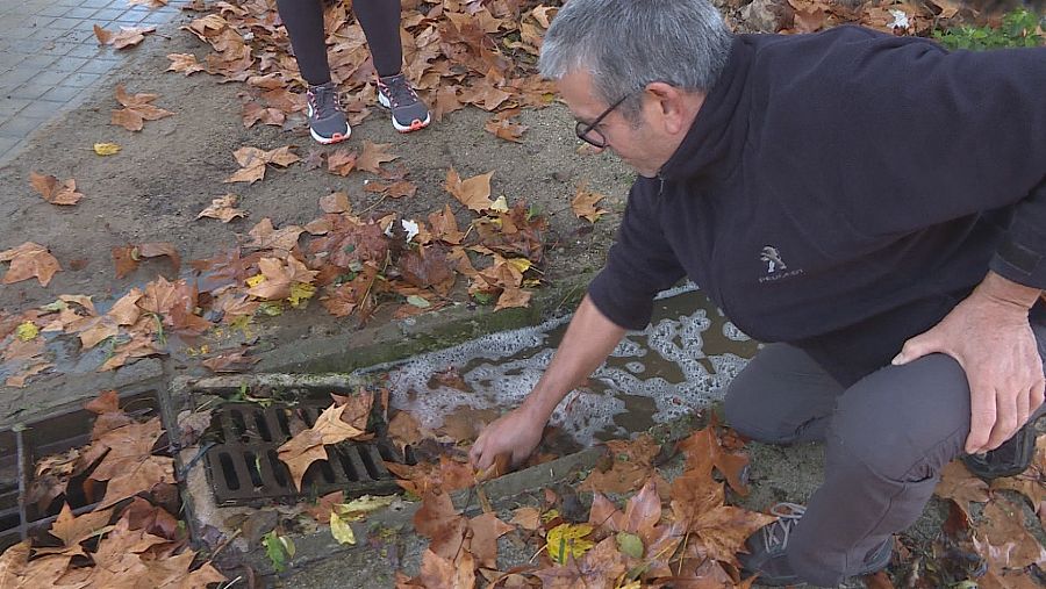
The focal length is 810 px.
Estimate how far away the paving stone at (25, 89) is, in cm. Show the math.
Endpoints: (7, 98), (47, 85)
True size ≈ 20.5 cm
Size in pixels = sqrt((47 - 7)^2 + (98 - 85)^2) = 42 px
Depth = focal length * true size / size in pixels = 810 * 20.5 / 42 = 395.4 cm
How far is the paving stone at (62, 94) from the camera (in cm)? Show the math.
Endpoints: (42, 94), (78, 94)
True size ≈ 17.5 cm
Size in pixels = 78 - 42 = 36 px
Depth = focal length * true size / size in pixels = 810 * 17.5 / 36 = 393.8 cm
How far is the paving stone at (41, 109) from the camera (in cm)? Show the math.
Endpoints: (19, 114), (62, 106)
True size ≈ 20.4 cm
Size in pixels = sqrt((62 - 19)^2 + (114 - 106)^2) = 44 px
Depth = focal length * true size / size in pixels = 810 * 20.4 / 44 = 375.5 cm
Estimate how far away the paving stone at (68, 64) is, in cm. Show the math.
Endpoints: (44, 56), (86, 62)
True size ≈ 22.1 cm
Size in pixels = sqrt((86 - 44)^2 + (62 - 56)^2) = 42 px
Depth = focal length * true size / size in pixels = 810 * 22.1 / 42 = 426.2 cm
